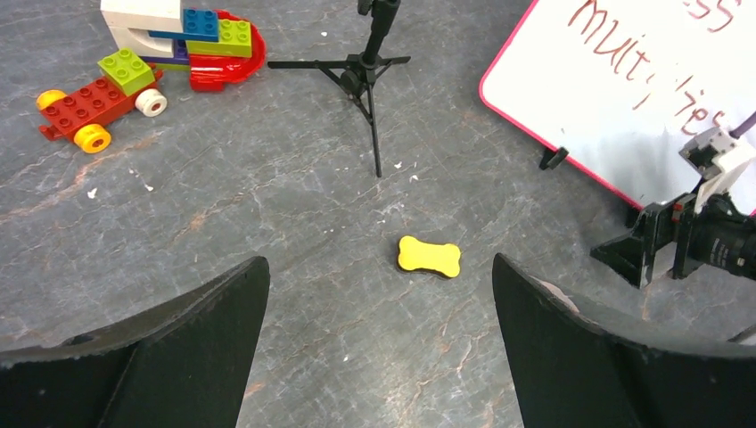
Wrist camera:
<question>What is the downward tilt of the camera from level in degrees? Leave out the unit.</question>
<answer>65</answer>
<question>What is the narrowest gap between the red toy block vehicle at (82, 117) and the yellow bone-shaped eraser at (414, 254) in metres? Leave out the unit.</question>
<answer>0.280</answer>
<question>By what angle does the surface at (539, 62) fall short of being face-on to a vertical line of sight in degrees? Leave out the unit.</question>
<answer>39</answer>
